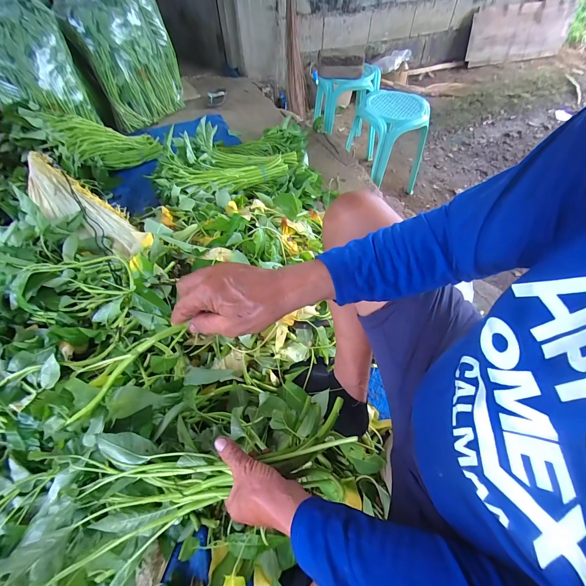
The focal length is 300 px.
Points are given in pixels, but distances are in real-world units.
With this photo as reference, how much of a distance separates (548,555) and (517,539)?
2.3 cm

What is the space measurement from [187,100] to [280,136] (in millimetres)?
893

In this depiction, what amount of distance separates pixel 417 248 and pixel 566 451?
0.738ft

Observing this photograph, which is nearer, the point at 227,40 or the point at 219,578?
the point at 219,578

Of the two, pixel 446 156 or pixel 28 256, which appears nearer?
pixel 28 256

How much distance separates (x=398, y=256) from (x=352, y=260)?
58 millimetres

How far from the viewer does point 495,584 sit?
0.798 ft

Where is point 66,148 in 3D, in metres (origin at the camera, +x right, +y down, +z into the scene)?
(-0.919, -0.585, 1.204)

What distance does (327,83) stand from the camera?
5.300ft

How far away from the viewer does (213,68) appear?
81.23 inches

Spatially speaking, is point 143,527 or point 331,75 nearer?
point 143,527

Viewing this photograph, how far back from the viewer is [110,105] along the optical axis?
57.25 inches

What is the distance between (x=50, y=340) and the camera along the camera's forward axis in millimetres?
645

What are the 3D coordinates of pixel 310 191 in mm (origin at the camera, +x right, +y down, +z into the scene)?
(69, -407, 1186)

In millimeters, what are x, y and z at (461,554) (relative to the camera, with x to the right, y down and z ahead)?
(153, 238, 270)

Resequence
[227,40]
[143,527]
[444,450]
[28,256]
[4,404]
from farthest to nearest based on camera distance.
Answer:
[227,40]
[28,256]
[4,404]
[143,527]
[444,450]

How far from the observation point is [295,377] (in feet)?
2.312

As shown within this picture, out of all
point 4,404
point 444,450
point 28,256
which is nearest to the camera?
point 444,450

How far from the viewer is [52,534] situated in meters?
0.413

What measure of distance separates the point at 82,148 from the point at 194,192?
611 mm

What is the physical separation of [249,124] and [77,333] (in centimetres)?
145.4

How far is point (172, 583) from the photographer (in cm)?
56.6

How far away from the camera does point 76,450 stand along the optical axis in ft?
1.587
